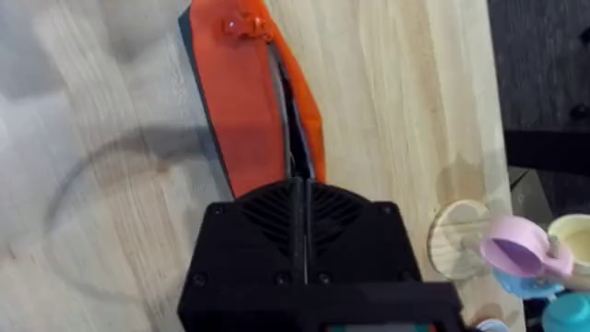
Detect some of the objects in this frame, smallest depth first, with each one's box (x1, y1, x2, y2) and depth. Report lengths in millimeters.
- pink plastic cup: [480, 216, 573, 278], 315 mm
- blue cup: [493, 268, 564, 300], 355 mm
- round wooden coaster: [428, 200, 490, 280], 410 mm

